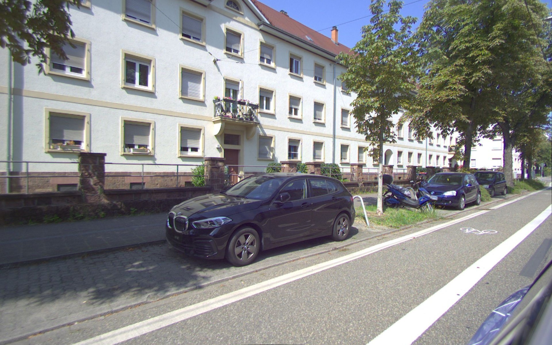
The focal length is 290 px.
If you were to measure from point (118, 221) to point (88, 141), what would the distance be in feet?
24.0

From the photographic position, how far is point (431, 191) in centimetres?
992

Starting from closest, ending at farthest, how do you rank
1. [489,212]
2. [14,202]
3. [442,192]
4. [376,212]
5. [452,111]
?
1. [14,202]
2. [376,212]
3. [489,212]
4. [442,192]
5. [452,111]

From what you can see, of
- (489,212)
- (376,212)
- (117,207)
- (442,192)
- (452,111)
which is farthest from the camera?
(452,111)

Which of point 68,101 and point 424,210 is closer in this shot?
point 424,210

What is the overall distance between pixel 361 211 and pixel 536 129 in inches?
1072

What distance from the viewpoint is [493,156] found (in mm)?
47372

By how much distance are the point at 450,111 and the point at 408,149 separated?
2012 cm

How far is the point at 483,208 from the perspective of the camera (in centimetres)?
1181

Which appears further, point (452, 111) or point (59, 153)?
point (452, 111)

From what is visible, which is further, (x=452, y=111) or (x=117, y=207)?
(x=452, y=111)

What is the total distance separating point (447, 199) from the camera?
37.7 ft

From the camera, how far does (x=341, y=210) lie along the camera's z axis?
6.33 meters

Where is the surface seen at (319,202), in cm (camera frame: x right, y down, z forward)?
(94, 64, 570)

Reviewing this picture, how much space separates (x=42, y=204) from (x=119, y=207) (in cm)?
163

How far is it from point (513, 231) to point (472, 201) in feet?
26.4

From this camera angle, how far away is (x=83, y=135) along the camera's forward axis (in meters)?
12.4

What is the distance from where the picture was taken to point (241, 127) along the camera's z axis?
1763 centimetres

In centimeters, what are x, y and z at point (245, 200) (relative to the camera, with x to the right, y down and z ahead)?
(-46, 51, 489)

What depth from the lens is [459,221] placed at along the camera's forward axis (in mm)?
8552

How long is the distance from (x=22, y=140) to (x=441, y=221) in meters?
15.2

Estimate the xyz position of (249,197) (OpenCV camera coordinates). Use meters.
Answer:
(-0.40, 0.48, 4.98)

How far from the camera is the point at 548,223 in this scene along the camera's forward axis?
808 centimetres
